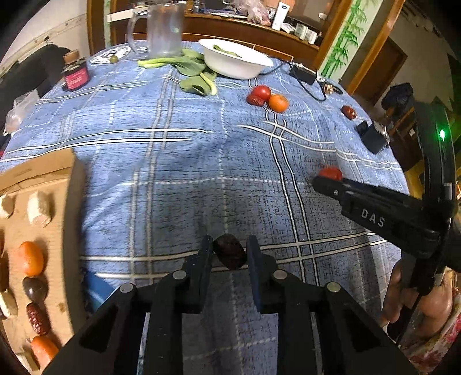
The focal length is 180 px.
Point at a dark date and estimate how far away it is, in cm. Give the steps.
Location: (230, 255)
Endpoints: (219, 236), (240, 268)
Size in the image = √((240 - 219)² + (268 - 236)²) = 38 px
Actual size ≈ 2.7 cm
Depth = focal length · actual size / size in the image = 180 · 2.7 / 38 = 12.8 cm
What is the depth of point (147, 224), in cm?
13.9
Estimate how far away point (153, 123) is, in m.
0.193
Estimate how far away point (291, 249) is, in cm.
15.6
